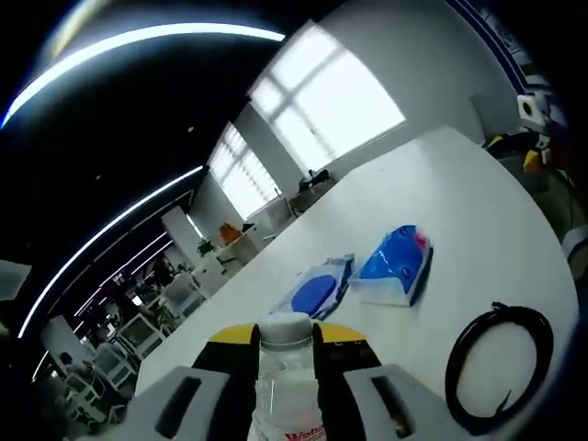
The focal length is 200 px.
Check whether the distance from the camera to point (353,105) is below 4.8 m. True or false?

true

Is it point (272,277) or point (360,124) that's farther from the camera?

Point (360,124) sits farther back.

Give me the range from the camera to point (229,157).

Its depth is about 4.39 m.

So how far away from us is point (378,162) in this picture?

Maybe 1.42 m.

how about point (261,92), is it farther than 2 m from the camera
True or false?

true

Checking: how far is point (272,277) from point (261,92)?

They're about 3.57 m apart.

